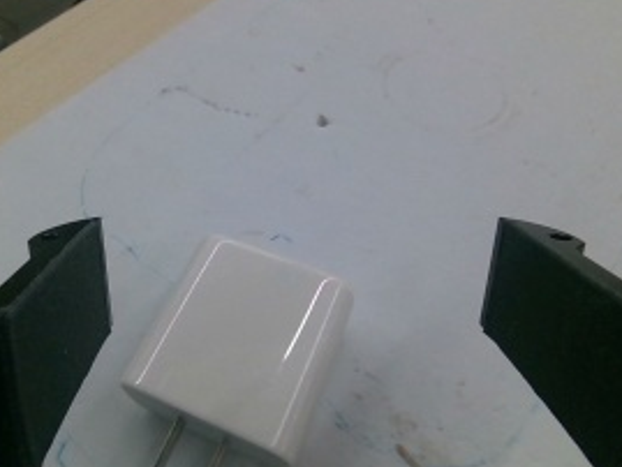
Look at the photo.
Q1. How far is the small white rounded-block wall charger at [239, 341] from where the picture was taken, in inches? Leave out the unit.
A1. 5.0

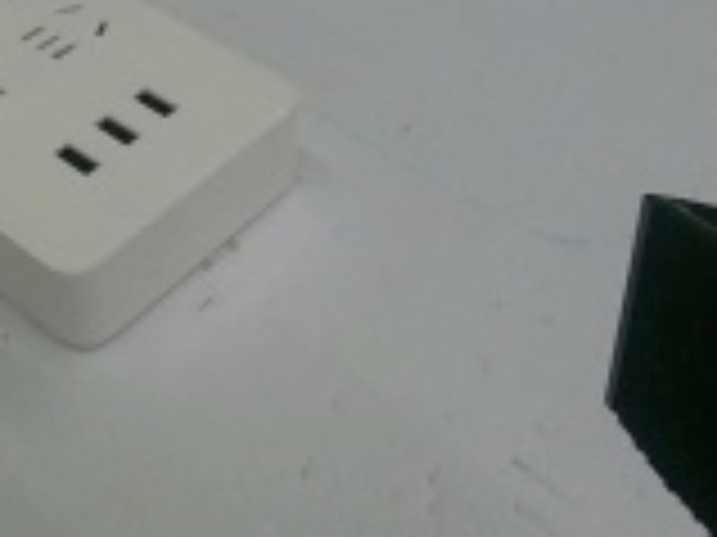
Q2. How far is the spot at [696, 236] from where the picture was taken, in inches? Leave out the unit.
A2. 4.1

